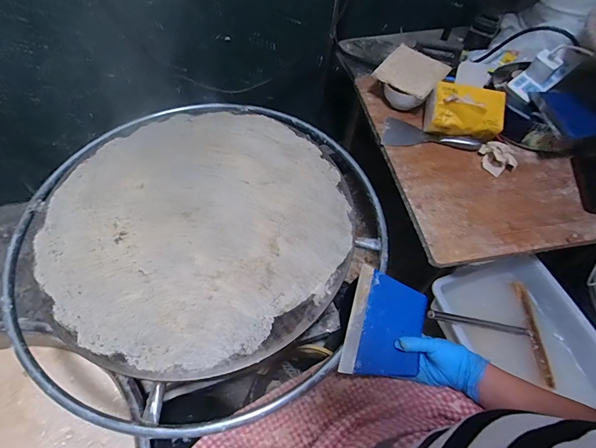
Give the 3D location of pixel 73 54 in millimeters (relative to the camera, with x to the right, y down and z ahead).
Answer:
(-619, -465, 961)

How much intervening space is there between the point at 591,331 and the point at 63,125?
1509 millimetres

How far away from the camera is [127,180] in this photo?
0.698 meters

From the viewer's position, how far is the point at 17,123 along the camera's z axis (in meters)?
1.051

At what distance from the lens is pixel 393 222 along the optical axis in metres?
1.319

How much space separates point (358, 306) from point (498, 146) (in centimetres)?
49.0

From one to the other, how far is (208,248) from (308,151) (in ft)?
1.004

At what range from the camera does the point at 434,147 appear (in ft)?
2.631

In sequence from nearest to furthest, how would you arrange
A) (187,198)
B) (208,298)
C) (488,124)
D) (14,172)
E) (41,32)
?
(208,298), (187,198), (488,124), (41,32), (14,172)

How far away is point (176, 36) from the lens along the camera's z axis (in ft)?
3.222

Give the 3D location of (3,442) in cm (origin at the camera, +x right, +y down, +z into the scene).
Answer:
(-55.3, 41.1, 65.6)

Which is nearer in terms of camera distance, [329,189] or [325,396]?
[325,396]

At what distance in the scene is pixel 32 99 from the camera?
3.343 ft

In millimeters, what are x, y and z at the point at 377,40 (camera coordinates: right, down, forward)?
(242, -561, 1069)

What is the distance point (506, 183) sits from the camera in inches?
30.09

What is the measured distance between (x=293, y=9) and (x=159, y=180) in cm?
67.6

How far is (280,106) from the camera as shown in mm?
1285

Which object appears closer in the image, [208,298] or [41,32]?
[208,298]

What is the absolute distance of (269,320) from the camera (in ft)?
1.847

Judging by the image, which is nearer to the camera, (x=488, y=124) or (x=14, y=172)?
(x=488, y=124)

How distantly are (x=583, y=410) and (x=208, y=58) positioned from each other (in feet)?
3.772

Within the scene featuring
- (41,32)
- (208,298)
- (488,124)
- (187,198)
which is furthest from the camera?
(41,32)

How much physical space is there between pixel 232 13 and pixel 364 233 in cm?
84.6
